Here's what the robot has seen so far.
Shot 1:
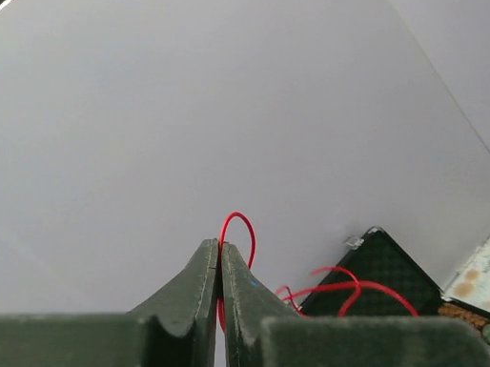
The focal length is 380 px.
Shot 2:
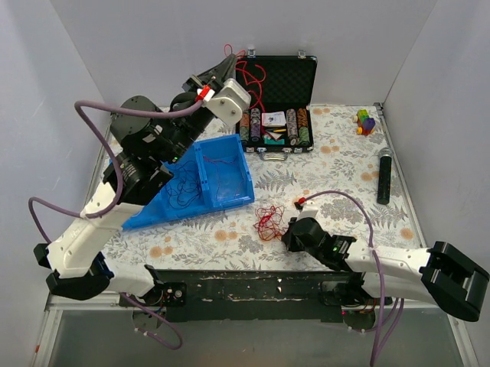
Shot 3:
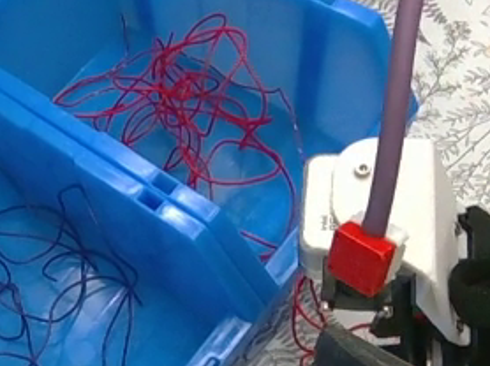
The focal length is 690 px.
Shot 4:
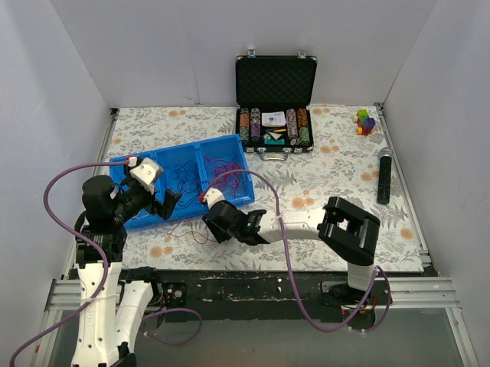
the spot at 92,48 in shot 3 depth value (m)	0.509
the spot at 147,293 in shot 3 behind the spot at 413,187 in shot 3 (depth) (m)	0.168
